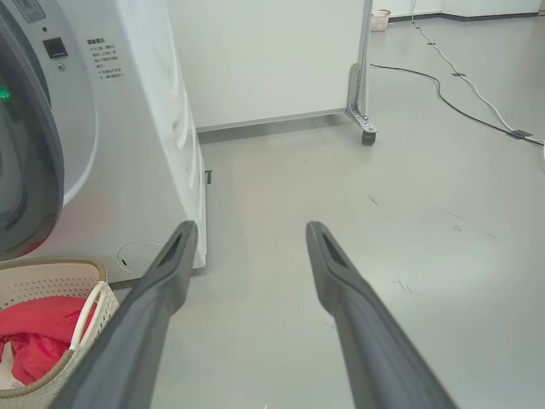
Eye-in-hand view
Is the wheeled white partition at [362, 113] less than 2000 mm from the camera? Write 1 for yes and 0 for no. 1
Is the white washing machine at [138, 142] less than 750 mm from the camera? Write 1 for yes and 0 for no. 1
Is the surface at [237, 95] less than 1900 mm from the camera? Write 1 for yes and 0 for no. 1
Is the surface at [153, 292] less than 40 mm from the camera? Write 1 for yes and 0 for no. 0
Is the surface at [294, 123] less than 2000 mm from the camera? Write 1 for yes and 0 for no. 1
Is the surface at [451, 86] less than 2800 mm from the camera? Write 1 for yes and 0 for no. 1
